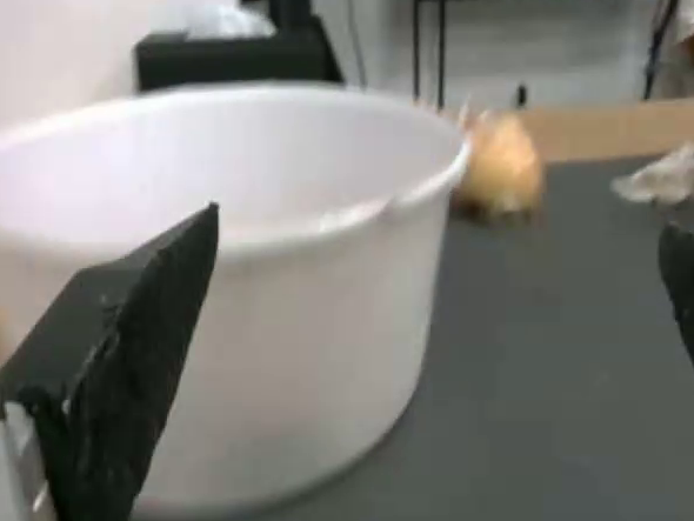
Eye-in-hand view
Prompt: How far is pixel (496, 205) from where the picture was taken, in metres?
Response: 0.444

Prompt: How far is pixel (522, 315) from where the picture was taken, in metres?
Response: 0.337

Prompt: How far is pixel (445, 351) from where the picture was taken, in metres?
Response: 0.312

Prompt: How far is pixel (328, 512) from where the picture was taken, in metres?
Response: 0.228

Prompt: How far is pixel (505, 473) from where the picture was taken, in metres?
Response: 0.239

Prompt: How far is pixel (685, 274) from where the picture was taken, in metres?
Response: 0.111

